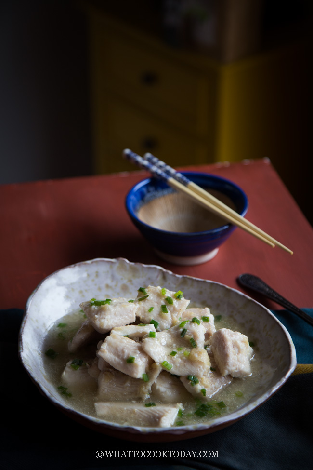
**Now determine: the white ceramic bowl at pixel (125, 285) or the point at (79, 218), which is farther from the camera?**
point at (79, 218)

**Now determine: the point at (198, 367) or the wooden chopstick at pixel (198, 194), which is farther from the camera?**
wooden chopstick at pixel (198, 194)

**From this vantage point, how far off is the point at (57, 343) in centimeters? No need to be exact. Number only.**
73

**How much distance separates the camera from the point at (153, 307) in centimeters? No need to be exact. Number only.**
72

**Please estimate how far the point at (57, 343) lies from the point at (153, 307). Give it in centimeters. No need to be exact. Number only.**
10

